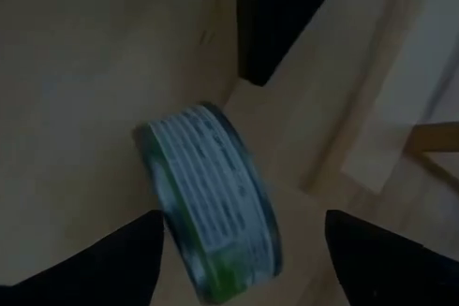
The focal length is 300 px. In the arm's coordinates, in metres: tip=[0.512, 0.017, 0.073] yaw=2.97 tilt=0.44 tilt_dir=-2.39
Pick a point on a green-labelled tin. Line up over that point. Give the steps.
Green-labelled tin: pixel (209, 187)
Spot straight below the gripper: (246, 222)
Offset right in the image: about -0.016 m
Offset up in the image: about 0.014 m
Image right, in the arm's axes = (cos(yaw), sin(yaw)) = (cos(2.97), sin(2.97)) = (-0.985, 0.171)
Image up, in the arm's axes = (-sin(yaw), cos(yaw)) = (-0.171, -0.985)
Move = offset right * image right + offset up * image up = -0.016 * (-0.985, 0.171) + 0.014 * (-0.171, -0.985) = (0.013, -0.017) m
Goal = tip + move = (0.512, 0.017) + (0.013, -0.017) = (0.525, 0.000) m
Distance to move = sqrt(0.013^2 + (-0.017)^2) = 0.021 m
Lined up before the move (within 0.02 m)? 0.021 >= 0.02, so no
